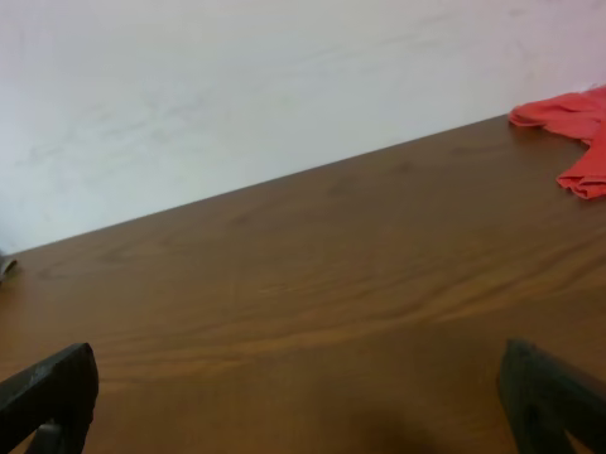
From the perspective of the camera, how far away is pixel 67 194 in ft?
2.041

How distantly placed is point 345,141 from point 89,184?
0.389 m

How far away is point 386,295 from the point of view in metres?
0.342

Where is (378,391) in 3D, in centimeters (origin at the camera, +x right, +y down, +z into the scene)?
(5.0, 10.9, 27.2)

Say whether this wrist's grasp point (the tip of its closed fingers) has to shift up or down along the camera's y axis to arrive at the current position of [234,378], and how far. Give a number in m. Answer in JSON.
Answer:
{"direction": "down", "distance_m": 0.083}

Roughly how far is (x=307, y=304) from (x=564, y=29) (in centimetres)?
44.2

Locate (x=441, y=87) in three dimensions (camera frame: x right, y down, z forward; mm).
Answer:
(175, -177, 520)

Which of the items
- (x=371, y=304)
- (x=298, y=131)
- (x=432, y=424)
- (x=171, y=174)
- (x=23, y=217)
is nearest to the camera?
(x=432, y=424)

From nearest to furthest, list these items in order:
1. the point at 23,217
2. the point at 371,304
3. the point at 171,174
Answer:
1. the point at 371,304
2. the point at 171,174
3. the point at 23,217

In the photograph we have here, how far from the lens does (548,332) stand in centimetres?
27.1

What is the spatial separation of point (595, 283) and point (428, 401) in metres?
0.152

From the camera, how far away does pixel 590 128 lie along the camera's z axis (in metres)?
0.439

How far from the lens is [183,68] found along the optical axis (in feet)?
1.698

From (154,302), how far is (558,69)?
1.804 ft

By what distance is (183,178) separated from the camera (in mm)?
600

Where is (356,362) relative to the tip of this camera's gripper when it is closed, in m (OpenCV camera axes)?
(0.041, 0.063, 0.201)

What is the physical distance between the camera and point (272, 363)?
0.317m

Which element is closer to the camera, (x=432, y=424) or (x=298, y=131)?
(x=432, y=424)

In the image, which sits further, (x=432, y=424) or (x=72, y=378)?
(x=432, y=424)

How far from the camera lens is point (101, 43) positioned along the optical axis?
50.4 centimetres

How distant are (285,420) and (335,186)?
32.4 cm

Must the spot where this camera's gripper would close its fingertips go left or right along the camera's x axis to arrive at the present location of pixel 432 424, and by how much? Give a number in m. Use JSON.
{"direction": "right", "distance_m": 0.079}

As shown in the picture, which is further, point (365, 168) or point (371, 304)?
point (365, 168)

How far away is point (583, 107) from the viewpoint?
0.459 meters

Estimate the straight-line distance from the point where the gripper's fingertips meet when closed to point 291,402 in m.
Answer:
0.208

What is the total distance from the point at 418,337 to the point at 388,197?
0.210 m

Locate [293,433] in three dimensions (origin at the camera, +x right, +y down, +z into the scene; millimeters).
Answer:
(-6, 133, 263)
